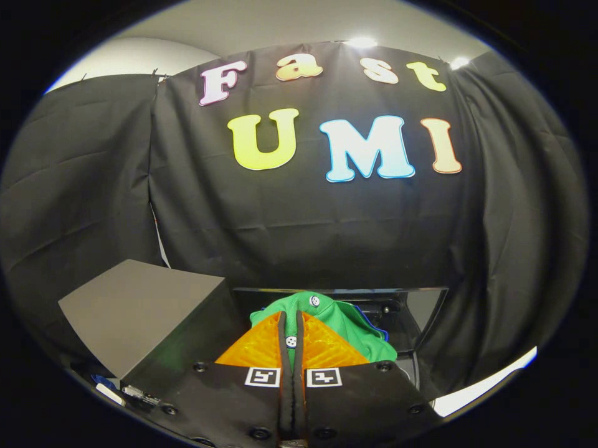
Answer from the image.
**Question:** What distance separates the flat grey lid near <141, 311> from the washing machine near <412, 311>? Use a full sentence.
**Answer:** The distance separating the flat grey lid near <141, 311> and the washing machine near <412, 311> is roughly 43.0 cm.

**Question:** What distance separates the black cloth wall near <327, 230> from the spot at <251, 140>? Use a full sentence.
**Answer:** The distance separating the black cloth wall near <327, 230> and the spot at <251, 140> is roughly 55.8 cm.

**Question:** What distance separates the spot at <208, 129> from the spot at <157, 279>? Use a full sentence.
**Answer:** The distance separating the spot at <208, 129> and the spot at <157, 279> is roughly 81.9 cm.

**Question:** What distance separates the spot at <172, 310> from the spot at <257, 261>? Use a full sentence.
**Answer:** The distance separating the spot at <172, 310> and the spot at <257, 261> is roughly 68.2 cm.

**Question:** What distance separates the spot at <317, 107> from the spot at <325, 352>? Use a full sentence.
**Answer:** The distance separating the spot at <317, 107> and the spot at <325, 352> is roughly 92.8 cm.

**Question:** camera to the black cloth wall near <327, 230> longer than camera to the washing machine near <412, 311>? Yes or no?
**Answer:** yes

